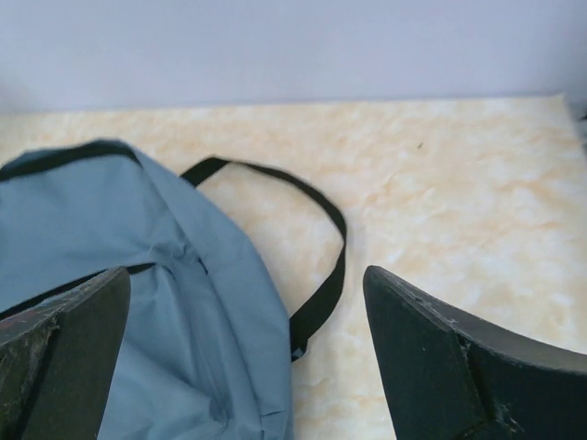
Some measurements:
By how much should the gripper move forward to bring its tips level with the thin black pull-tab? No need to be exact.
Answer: 94 millimetres
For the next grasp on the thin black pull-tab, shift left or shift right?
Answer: right
